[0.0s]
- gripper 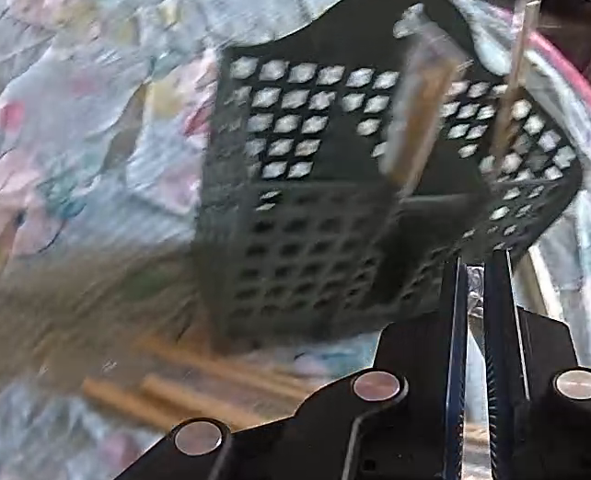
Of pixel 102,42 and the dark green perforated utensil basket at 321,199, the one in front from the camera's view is the dark green perforated utensil basket at 321,199.
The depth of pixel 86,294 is 265 mm.
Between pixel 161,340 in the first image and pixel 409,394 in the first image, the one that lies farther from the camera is pixel 161,340 in the first image.
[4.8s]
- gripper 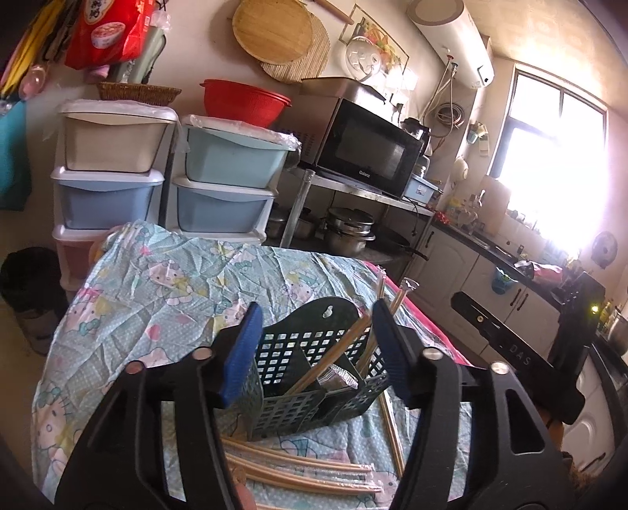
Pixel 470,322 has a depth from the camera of 172 mm.
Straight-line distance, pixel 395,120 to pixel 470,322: 1552 mm.
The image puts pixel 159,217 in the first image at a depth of 309 mm.
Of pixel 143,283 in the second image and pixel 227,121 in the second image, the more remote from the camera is pixel 227,121 in the second image.
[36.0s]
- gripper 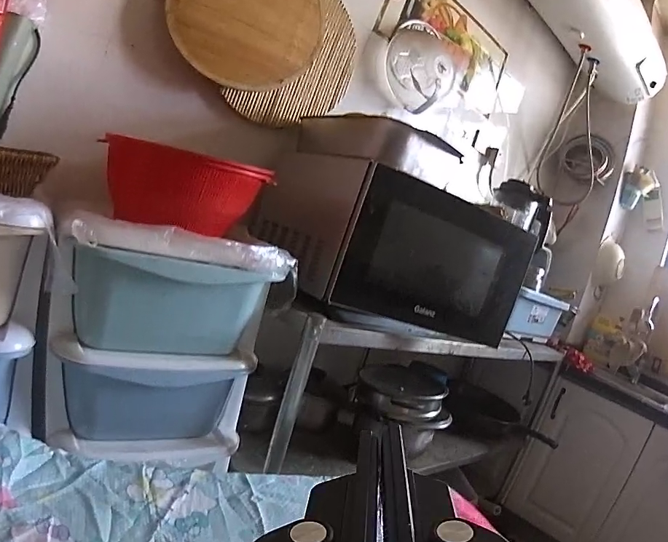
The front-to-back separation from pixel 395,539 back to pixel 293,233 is 791 mm.
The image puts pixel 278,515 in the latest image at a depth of 504 mm.
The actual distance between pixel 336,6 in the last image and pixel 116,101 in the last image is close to 552 mm.
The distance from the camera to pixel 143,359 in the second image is 232 mm.
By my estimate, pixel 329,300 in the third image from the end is 271 mm from the camera.
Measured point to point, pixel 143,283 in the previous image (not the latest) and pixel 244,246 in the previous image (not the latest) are 292 mm apart.
